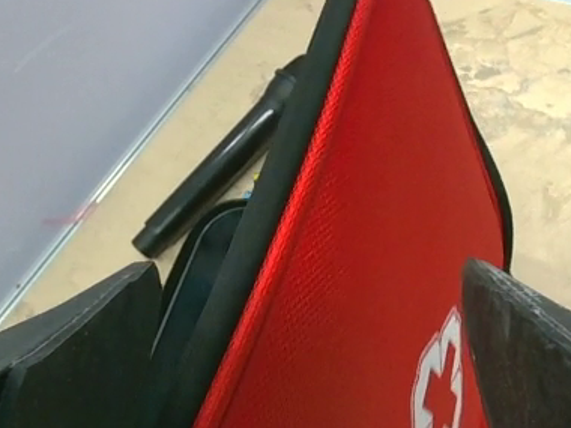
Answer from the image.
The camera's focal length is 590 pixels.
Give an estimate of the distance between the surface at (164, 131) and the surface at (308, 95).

49.9 cm

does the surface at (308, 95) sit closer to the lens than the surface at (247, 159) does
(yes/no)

yes

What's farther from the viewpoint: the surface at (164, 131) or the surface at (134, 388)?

the surface at (164, 131)

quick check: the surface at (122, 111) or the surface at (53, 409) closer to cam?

the surface at (53, 409)

